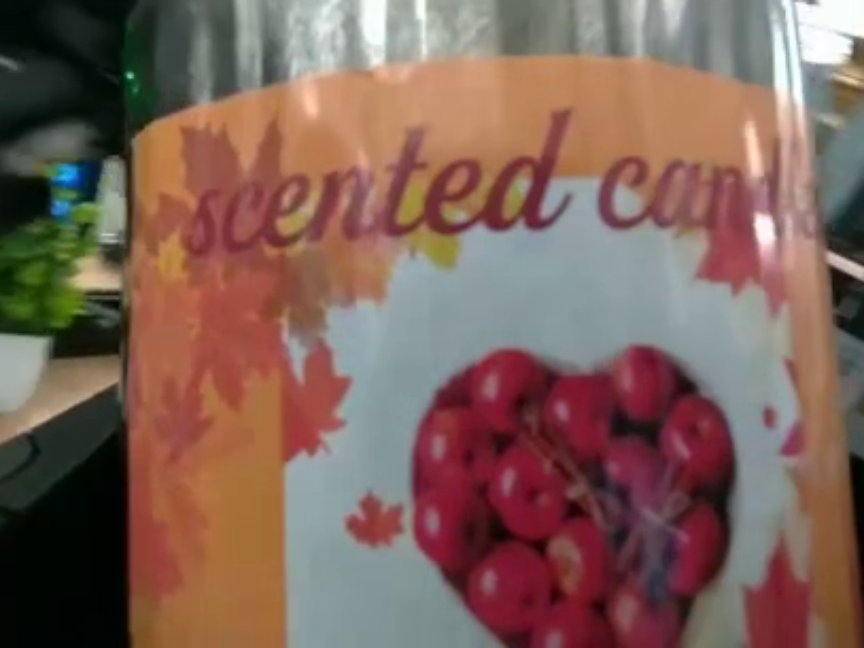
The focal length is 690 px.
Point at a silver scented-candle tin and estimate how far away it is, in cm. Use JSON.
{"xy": [478, 287], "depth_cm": 6.0}
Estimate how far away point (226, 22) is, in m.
0.068
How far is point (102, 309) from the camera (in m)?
0.567
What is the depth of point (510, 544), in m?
0.057
